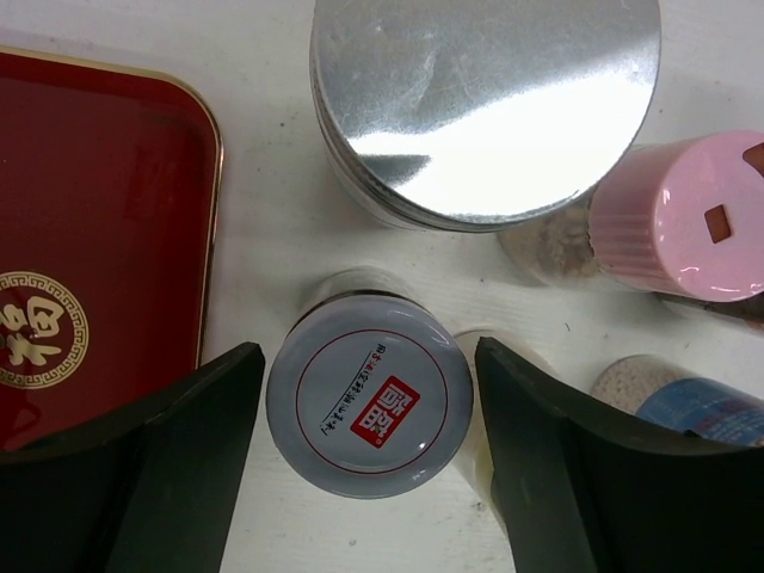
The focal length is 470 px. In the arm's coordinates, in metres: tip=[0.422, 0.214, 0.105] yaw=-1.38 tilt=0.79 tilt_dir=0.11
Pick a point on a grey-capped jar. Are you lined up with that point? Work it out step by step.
Grey-capped jar: at (369, 395)
Where the gripper would land if lowered straight down: (368, 351)
Gap right in the image ≈ -0.001 m
Gap up in the image ≈ -0.010 m
Image right, in the arm's axes = (cos(yaw), sin(yaw)) = (cos(-1.38), sin(-1.38)) = (0.190, -0.982)
Image up, in the arm's axes = (-sin(yaw), cos(yaw)) = (0.982, 0.190)
Move = gap right * image right + gap up * image up = -0.001 * (0.190, -0.982) + (-0.010) * (0.982, 0.190) = (-0.010, -0.001) m
Target = tip + move = (0.422, 0.214) + (-0.010, -0.001) = (0.412, 0.213) m
Length of the move = sqrt((-0.010)^2 + (-0.001)^2) = 0.010 m
Lined up (within 0.02 m)? 0.010 < 0.02, so yes
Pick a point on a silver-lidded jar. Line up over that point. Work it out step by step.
Silver-lidded jar: at (484, 109)
Where the gripper would land if lowered straight down: (368, 351)
Gap right in the image ≈ 0.017 m
Gap up in the image ≈ 0.054 m
Image right, in the arm's axes = (cos(yaw), sin(yaw)) = (cos(-1.38), sin(-1.38)) = (0.190, -0.982)
Image up, in the arm's axes = (-sin(yaw), cos(yaw)) = (0.982, 0.190)
Move = gap right * image right + gap up * image up = 0.017 * (0.190, -0.982) + 0.054 * (0.982, 0.190) = (0.056, -0.006) m
Target = tip + move = (0.422, 0.214) + (0.056, -0.006) = (0.478, 0.208) m
Length of the move = sqrt(0.056^2 + (-0.006)^2) = 0.056 m
Lined up already (within 0.02 m)? 0.056 >= 0.02, so no
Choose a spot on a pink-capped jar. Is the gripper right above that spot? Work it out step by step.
Pink-capped jar: at (687, 215)
Where the gripper would land if lowered straight down: (368, 351)
Gap right in the image ≈ 0.084 m
Gap up in the image ≈ 0.040 m
Image right, in the arm's axes = (cos(yaw), sin(yaw)) = (cos(-1.38), sin(-1.38)) = (0.190, -0.982)
Image up, in the arm's axes = (-sin(yaw), cos(yaw)) = (0.982, 0.190)
Move = gap right * image right + gap up * image up = 0.084 * (0.190, -0.982) + 0.040 * (0.982, 0.190) = (0.055, -0.075) m
Target = tip + move = (0.422, 0.214) + (0.055, -0.075) = (0.477, 0.139) m
Length of the move = sqrt(0.055^2 + (-0.075)^2) = 0.093 m
Lined up (within 0.02 m)? 0.093 >= 0.02, so no
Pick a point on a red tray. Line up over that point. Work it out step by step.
Red tray: at (97, 215)
Where the gripper would land if lowered straight down: (368, 351)
Gap right in the image ≈ -0.120 m
Gap up in the image ≈ 0.051 m
Image right, in the arm's axes = (cos(yaw), sin(yaw)) = (cos(-1.38), sin(-1.38)) = (0.190, -0.982)
Image up, in the arm's axes = (-sin(yaw), cos(yaw)) = (0.982, 0.190)
Move = gap right * image right + gap up * image up = -0.120 * (0.190, -0.982) + 0.051 * (0.982, 0.190) = (0.027, 0.128) m
Target = tip + move = (0.422, 0.214) + (0.027, 0.128) = (0.449, 0.342) m
Length of the move = sqrt(0.027^2 + 0.128^2) = 0.131 m
Lined up already (within 0.02 m)? 0.131 >= 0.02, so no
